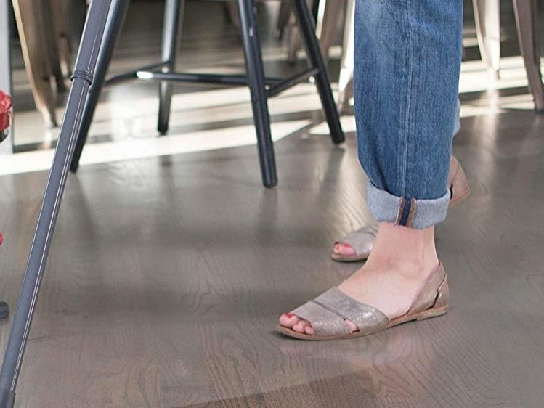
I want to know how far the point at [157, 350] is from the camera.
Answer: Roughly 7.6 feet
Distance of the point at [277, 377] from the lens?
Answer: Roughly 7.3 feet
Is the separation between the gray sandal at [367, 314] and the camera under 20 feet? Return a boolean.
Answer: True
